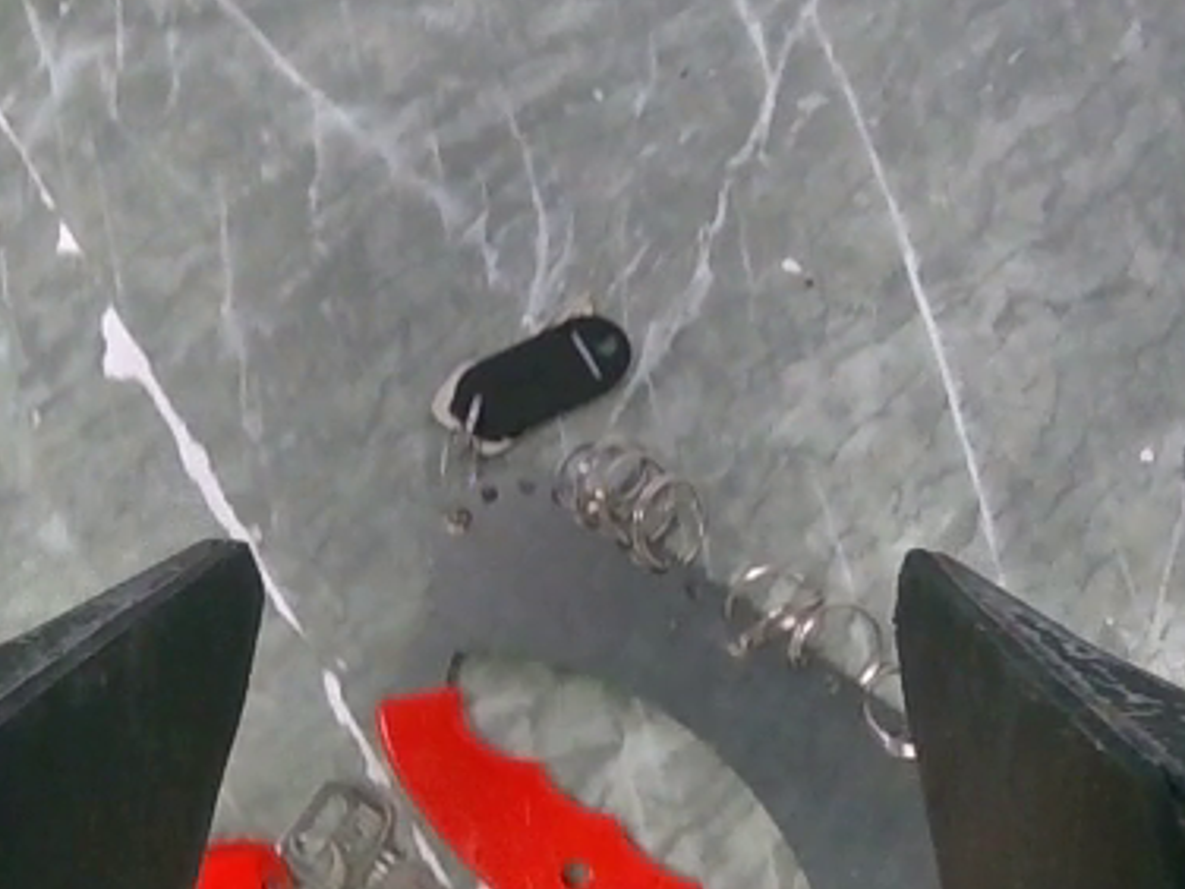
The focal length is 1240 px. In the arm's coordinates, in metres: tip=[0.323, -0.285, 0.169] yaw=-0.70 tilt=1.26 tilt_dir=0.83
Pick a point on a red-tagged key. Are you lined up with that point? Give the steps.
Red-tagged key: at (329, 859)
Where the gripper would land if lowered straight down: (575, 758)
Offset right in the picture ≈ -0.056 m
Offset up in the picture ≈ -0.024 m
Picture right, in the arm's axes = (cos(yaw), sin(yaw)) = (cos(-0.70), sin(-0.70)) = (0.765, -0.644)
Picture up, in the arm's axes = (-sin(yaw), cos(yaw)) = (0.644, 0.765)
Move = offset right × picture right + offset up × picture up = -0.056 × (0.765, -0.644) + (-0.024) × (0.644, 0.765) = (-0.058, 0.018) m
New position = tip + move = (0.323, -0.285) + (-0.058, 0.018) = (0.265, -0.267) m
Distance to move = √((-0.058)² + 0.018²) = 0.061 m
Lined up (within 0.02 m)? 0.061 ≥ 0.02, so no
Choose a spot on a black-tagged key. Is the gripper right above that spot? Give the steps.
Black-tagged key: at (543, 376)
Where the gripper would land if lowered straight down: (575, 758)
Offset right in the picture ≈ -0.010 m
Offset up in the picture ≈ 0.095 m
Picture right, in the arm's axes = (cos(yaw), sin(yaw)) = (cos(-0.70), sin(-0.70)) = (0.765, -0.644)
Picture up, in the arm's axes = (-sin(yaw), cos(yaw)) = (0.644, 0.765)
Move = offset right × picture right + offset up × picture up = -0.010 × (0.765, -0.644) + 0.095 × (0.644, 0.765) = (0.054, 0.079) m
New position = tip + move = (0.323, -0.285) + (0.054, 0.079) = (0.377, -0.206) m
Distance to move = √(0.054² + 0.079²) = 0.096 m
Lined up (within 0.02 m)? 0.096 ≥ 0.02, so no
